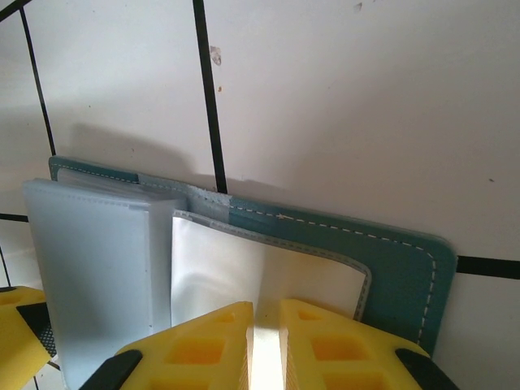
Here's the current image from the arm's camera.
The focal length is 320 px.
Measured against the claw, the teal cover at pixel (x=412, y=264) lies right.
